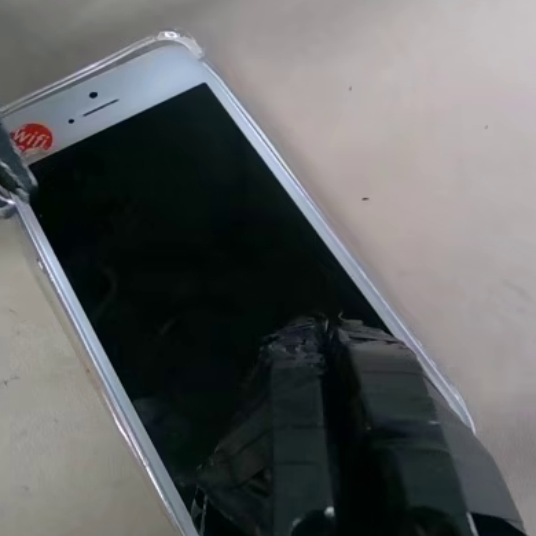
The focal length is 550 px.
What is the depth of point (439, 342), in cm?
11.2
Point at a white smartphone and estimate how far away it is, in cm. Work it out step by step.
Position in the image: (180, 242)
Edge pixels: (78, 348), (325, 221)
Size in the image = sqrt((325 - 78)^2 + (348 - 221)^2) = 278 px
Real size ≈ 6.0 cm
Depth = focal length * real size / size in the image = 550 * 6.0 / 278 = 11.9 cm
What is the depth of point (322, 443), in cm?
6.1
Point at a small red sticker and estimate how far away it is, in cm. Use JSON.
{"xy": [33, 136], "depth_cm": 12.8}
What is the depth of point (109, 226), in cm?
12.0
